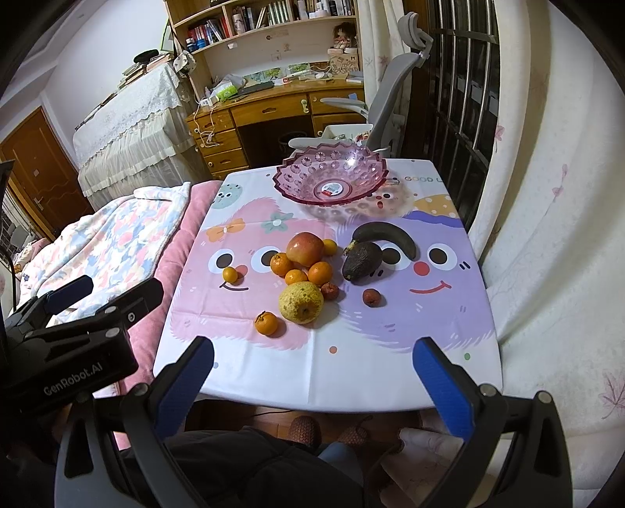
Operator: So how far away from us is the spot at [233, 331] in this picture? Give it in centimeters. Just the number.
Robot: 40.9
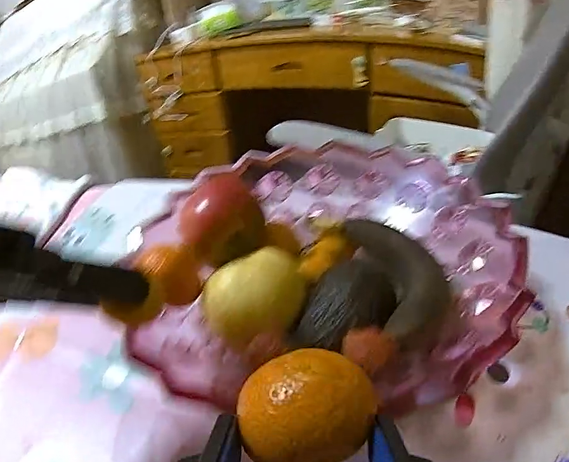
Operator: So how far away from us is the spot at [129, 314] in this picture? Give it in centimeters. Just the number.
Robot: 16.7
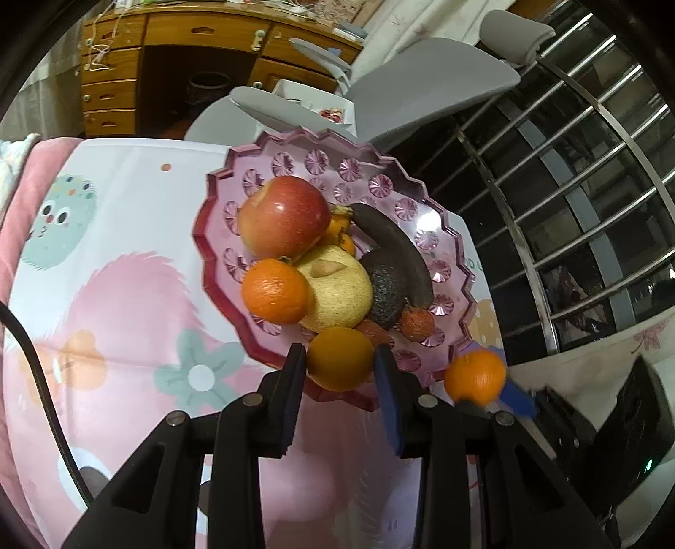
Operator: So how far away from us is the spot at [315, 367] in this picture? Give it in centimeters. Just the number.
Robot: 11.3
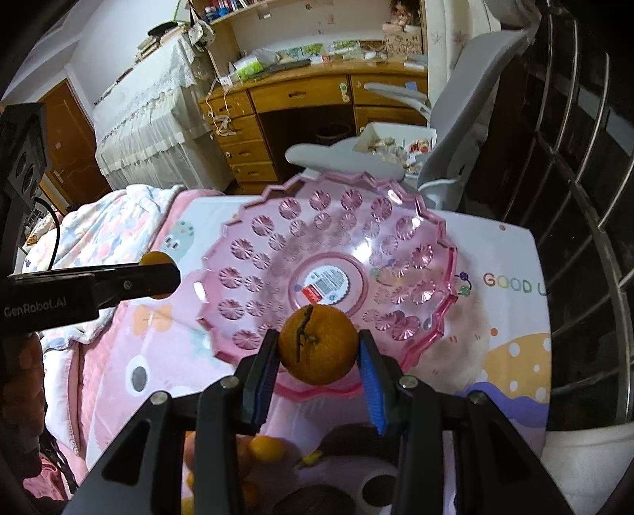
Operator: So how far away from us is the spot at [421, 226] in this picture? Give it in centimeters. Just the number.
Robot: 24.7
